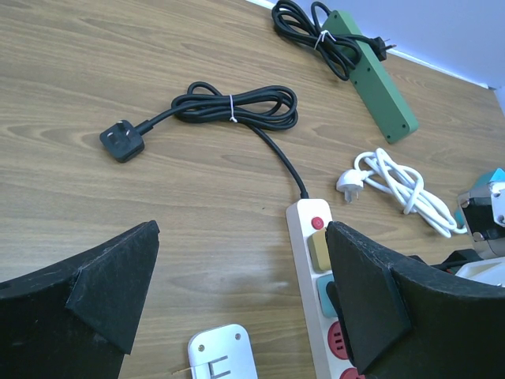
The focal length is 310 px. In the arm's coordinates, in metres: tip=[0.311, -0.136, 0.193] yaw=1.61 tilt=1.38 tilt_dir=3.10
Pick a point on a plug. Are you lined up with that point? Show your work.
Plug: pixel (349, 183)
Spot straight below the gripper: (177, 290)
Error right in the image ≈ 0.201 m
Error up in the image ≈ 0.140 m
Image right, in the arm's axes = (cos(yaw), sin(yaw)) = (cos(1.61), sin(1.61)) = (-0.039, 0.999)
Image up, in the arm's axes = (-sin(yaw), cos(yaw)) = (-0.999, -0.039)
Move = error right × image right + error up × image up = 0.201 × (-0.039, 0.999) + 0.140 × (-0.999, -0.039) = (-0.148, 0.195) m
New position = tip + move = (0.311, -0.136) + (-0.148, 0.195) = (0.163, 0.059) m
Distance to move = √((-0.148)² + 0.195²) = 0.245 m
Lined up (within 0.02 m)? 0.245 ≥ 0.02, so no
